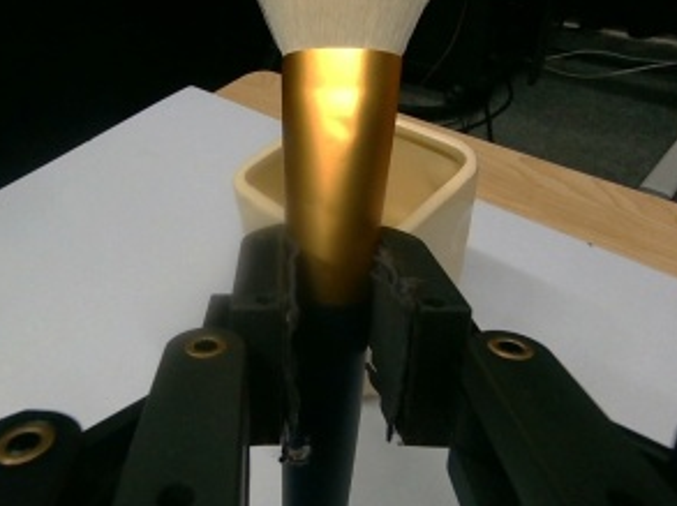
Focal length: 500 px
Prompt: Width of the gold ferrule at 338,79 please. Reply in plain English.
Response: Looks like 0.7 inches.

Prompt: Tell me the actual length of the gold ferrule at 338,79. Reply in plain English.
Response: Best guess, 1.7 inches.

Prompt: Let me check the distance from the gold ferrule at 338,79 to the makeup brush at 343,15. Reply in plain English.
Response: About 0.4 inches.

